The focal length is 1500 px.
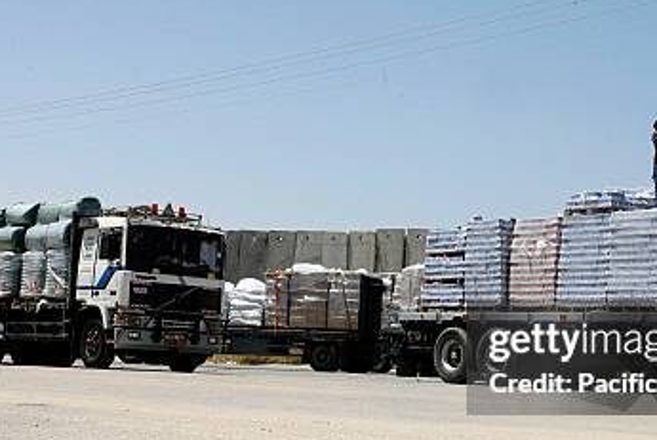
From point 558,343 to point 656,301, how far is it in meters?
2.28

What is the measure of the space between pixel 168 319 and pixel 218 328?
129cm

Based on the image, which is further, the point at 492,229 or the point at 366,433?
the point at 492,229

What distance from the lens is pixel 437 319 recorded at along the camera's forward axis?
29.2 meters

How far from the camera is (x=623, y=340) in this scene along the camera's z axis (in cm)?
2495

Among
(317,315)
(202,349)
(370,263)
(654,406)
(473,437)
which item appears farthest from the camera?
(370,263)

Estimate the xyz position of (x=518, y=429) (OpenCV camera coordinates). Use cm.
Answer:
(198, 217, 1546)

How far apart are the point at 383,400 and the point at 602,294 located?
573 centimetres

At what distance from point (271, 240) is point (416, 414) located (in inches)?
1453

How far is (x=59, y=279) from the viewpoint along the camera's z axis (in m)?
32.0

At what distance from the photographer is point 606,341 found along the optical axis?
25.1 meters

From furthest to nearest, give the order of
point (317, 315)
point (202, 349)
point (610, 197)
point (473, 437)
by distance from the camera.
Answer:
point (317, 315) > point (202, 349) > point (610, 197) > point (473, 437)

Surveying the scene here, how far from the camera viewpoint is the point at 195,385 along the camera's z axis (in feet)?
78.8

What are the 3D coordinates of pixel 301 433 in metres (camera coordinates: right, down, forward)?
(-0.26, 2.05, 14.41)

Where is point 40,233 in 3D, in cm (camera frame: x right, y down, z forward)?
(-630, 29, 3293)

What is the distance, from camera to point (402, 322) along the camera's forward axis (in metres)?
30.8

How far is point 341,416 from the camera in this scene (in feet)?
56.3

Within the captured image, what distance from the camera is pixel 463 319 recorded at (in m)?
28.4

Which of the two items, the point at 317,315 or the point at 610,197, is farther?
the point at 317,315

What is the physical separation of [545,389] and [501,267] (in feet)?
10.3

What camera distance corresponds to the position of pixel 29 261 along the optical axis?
33.2 metres

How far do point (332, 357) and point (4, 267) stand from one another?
336 inches

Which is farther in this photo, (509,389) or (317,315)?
(317,315)
